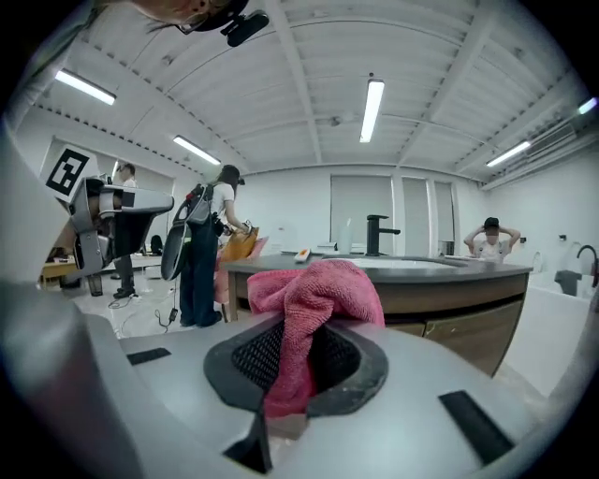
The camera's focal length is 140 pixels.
**how about the spot at pixel (222, 132), is it farther than 4.9 m from the camera
a) No
b) Yes**
a

**From the spot at pixel (282, 149), how far is the spot at pixel (211, 168)?
a) 3.48 m
b) 5.27 m
c) 2.30 m**
c

**What's the depth to the spot at pixel (211, 168)?
a) 2.18 m
b) 3.50 m**
b

**Estimate the distance from the camera to the spot at pixel (312, 203).
a) 3.31 m
b) 6.83 m**
a

**How far apart are the spot at pixel (222, 132) and the spot at pixel (401, 235) in real space, point to point?
a) 4.28 m
b) 6.77 m**
a

**Is the distance from the camera to the spot at pixel (204, 255) greater than the distance to the spot at pixel (383, 165)?
a) Yes
b) No**
b

